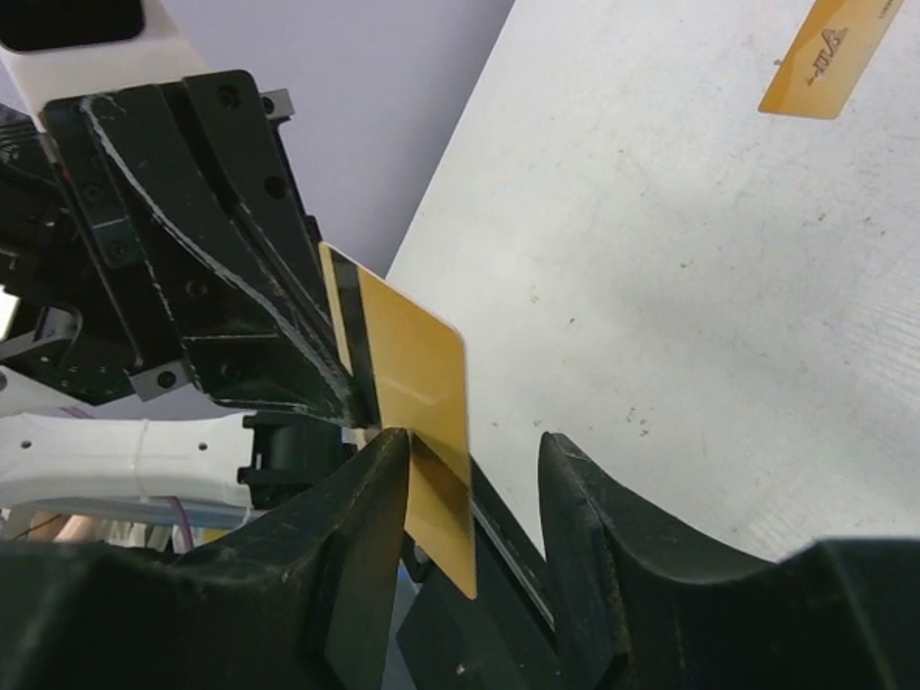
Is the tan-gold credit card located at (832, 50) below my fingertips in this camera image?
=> No.
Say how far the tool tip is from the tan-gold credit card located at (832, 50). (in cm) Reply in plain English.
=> Straight-line range from the fingertips to the tan-gold credit card located at (832, 50): 33.5 centimetres.
